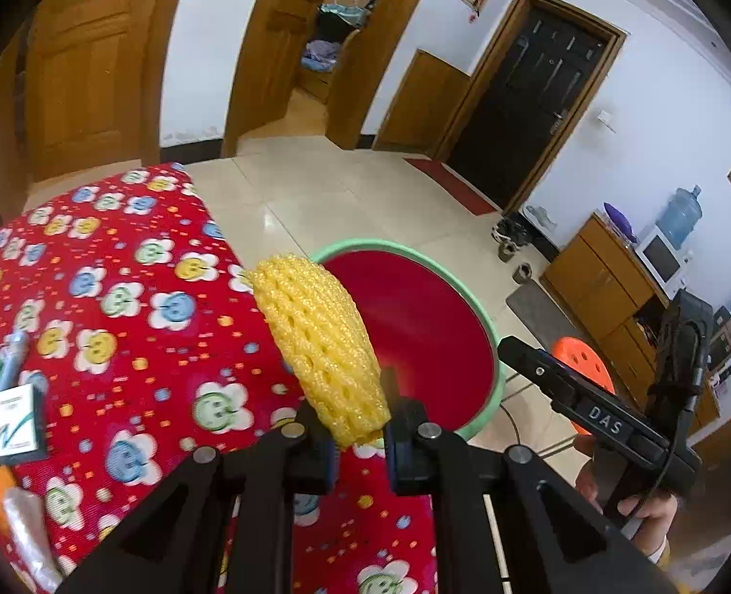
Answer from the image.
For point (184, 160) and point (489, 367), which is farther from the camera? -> point (184, 160)
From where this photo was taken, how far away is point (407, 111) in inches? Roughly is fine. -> 74
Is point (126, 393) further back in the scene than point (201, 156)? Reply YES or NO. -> NO.
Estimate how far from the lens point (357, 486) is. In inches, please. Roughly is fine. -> 6
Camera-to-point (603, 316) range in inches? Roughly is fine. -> 53
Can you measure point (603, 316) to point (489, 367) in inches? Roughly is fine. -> 65
